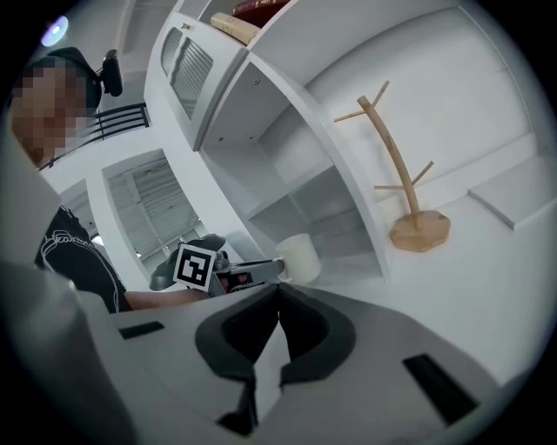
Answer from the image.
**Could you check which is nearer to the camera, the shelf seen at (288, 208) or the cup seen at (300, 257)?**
The cup is closer to the camera.

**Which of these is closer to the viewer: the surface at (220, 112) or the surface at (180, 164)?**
The surface at (220, 112) is nearer the lens.

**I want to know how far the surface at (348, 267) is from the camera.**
It's roughly 29.9 centimeters from the lens.

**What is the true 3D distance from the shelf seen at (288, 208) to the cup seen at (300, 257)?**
Approximately 24.8 centimeters.

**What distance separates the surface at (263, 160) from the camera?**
That's 47.1 centimeters.

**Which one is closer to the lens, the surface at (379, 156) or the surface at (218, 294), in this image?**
The surface at (218, 294) is in front.

